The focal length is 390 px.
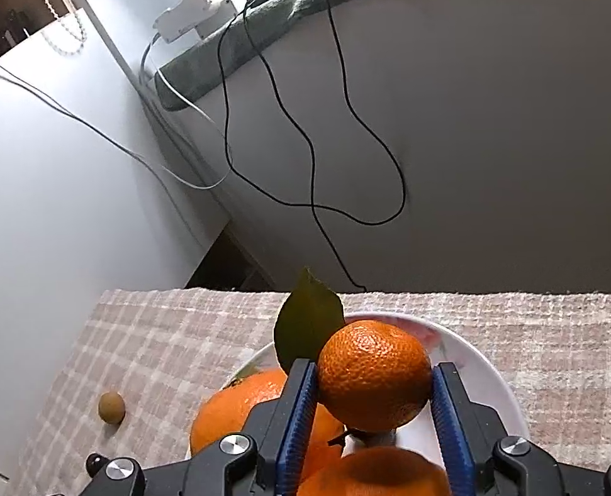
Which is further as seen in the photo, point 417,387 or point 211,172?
point 211,172

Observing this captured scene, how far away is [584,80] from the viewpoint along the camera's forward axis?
0.304 metres

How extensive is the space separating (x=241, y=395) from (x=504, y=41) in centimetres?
39.8

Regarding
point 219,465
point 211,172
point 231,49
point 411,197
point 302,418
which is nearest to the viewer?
point 219,465

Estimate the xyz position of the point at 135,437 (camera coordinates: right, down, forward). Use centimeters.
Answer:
(-14.9, 15.3, 27.5)

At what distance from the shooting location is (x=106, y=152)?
0.562 metres

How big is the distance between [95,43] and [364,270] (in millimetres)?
639

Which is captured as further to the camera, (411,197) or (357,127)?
(411,197)

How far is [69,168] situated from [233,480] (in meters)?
0.590

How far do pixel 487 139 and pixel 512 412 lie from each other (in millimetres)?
379

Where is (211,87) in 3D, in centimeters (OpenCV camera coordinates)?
(-14.3, -23.2, 52.2)

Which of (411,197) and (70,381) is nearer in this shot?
(70,381)

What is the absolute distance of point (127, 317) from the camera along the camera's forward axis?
42.3cm

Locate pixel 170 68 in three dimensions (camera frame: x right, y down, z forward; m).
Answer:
(-0.220, -0.281, 0.538)

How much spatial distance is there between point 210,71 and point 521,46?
1.316 feet

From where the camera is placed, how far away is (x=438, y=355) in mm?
166

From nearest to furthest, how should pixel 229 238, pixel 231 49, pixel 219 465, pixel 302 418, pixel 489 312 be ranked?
pixel 219 465 < pixel 302 418 < pixel 489 312 < pixel 231 49 < pixel 229 238

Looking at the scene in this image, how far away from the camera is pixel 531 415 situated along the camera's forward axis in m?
0.145

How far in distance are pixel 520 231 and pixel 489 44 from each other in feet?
0.893

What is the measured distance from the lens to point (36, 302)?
1.502ft

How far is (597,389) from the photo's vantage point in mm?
133

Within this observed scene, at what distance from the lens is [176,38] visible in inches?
20.72

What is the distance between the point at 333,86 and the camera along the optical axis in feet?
1.466
